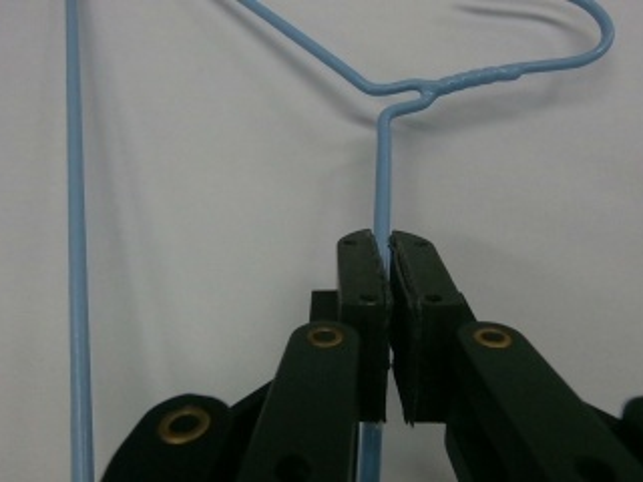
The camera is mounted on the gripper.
<question>What distance separates pixel (573, 410) from the camera, in mm? Answer in a sentence.</question>
<answer>I'd say 51 mm.</answer>
<question>Pixel (553, 286) — depth, in mm? Tell me briefly.</question>
<answer>126 mm.</answer>
<question>distance camera pixel (499, 332)
Use mm. Answer in a sentence.</question>
<answer>Pixel (499, 332) sits about 69 mm away.</answer>
